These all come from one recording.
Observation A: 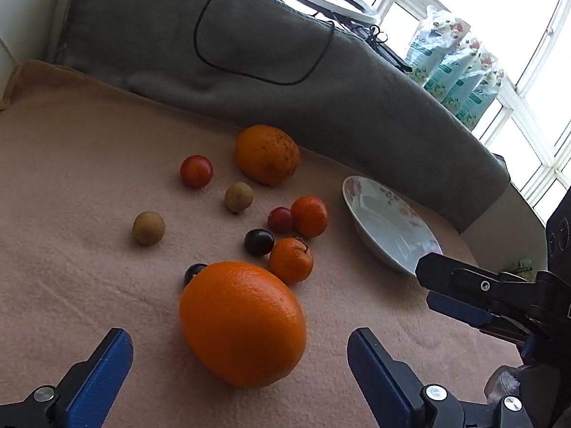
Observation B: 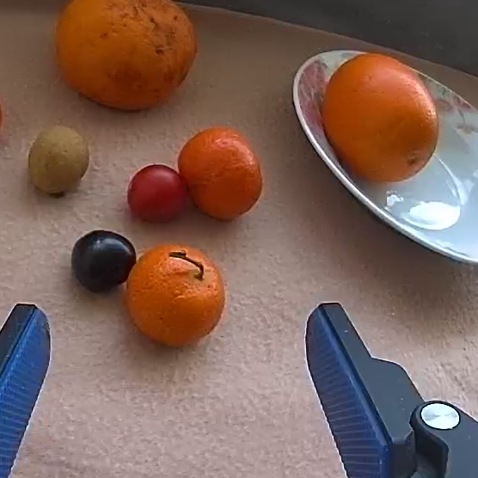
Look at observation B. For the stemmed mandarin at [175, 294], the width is 36 mm.
